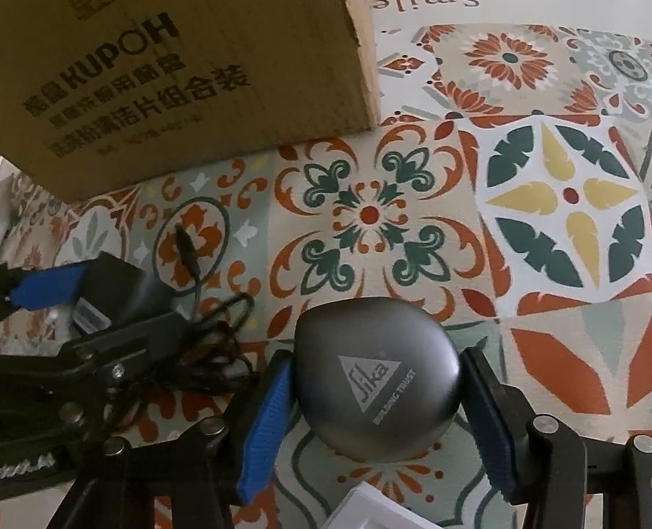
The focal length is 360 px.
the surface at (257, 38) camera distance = 4.3 in
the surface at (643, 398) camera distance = 3.6 in
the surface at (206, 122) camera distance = 6.0 in
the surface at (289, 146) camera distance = 7.0 in
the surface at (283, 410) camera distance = 4.0 in
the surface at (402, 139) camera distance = 6.3 in
